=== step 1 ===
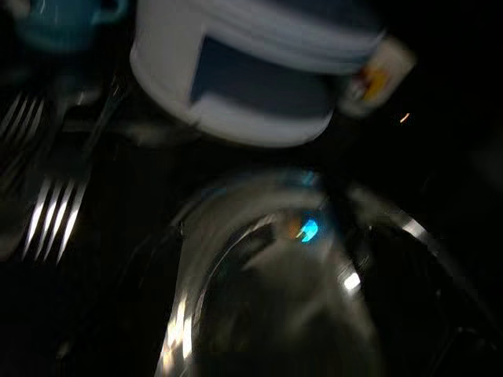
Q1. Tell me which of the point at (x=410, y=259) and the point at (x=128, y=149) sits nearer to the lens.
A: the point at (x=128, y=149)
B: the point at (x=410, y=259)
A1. B: the point at (x=410, y=259)

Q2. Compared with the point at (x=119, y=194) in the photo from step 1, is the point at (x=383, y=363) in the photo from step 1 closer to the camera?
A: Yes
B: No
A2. A: Yes

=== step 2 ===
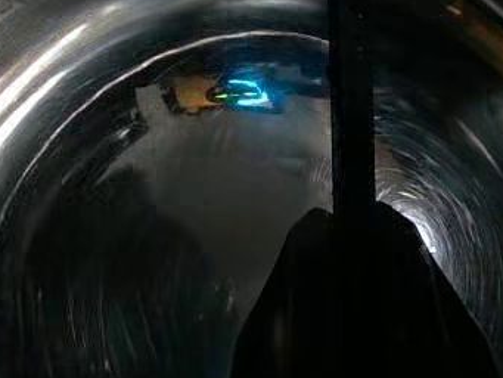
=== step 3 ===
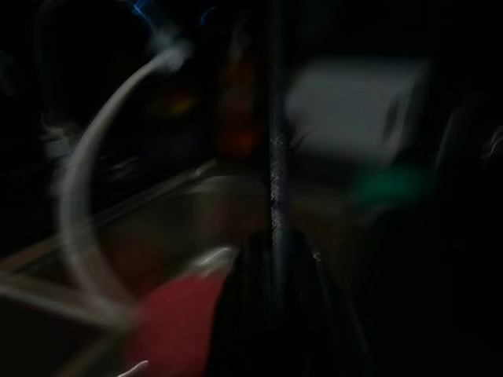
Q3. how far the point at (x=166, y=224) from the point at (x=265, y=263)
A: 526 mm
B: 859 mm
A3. A: 526 mm

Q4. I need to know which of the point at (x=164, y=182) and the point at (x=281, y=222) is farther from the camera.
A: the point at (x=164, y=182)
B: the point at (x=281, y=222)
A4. A: the point at (x=164, y=182)

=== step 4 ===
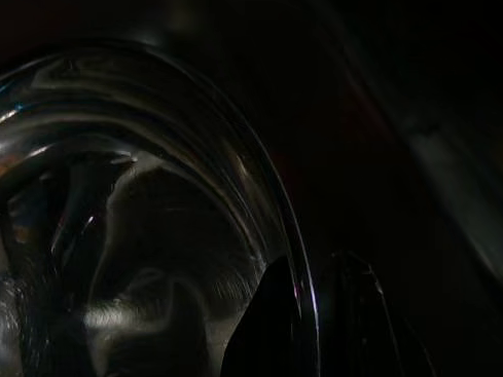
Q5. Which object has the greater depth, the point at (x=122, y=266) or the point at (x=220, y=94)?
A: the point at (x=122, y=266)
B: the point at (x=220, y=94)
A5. A: the point at (x=122, y=266)

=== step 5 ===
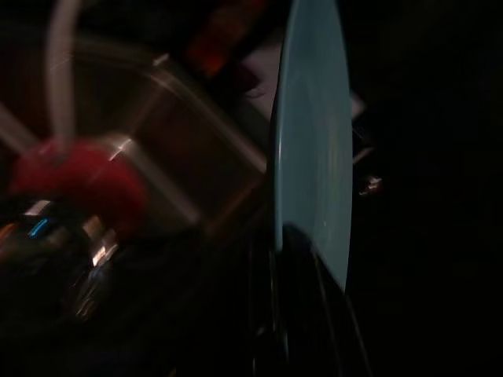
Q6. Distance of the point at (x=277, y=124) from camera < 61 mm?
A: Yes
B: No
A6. B: No

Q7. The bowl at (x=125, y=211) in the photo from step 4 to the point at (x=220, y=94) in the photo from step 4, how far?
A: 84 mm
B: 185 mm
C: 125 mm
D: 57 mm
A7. D: 57 mm

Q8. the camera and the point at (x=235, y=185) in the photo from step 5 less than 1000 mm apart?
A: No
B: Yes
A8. B: Yes

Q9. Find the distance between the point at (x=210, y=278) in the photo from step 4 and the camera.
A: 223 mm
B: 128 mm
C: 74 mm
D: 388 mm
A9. B: 128 mm

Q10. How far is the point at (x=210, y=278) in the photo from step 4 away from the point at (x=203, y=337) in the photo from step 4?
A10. 18 mm

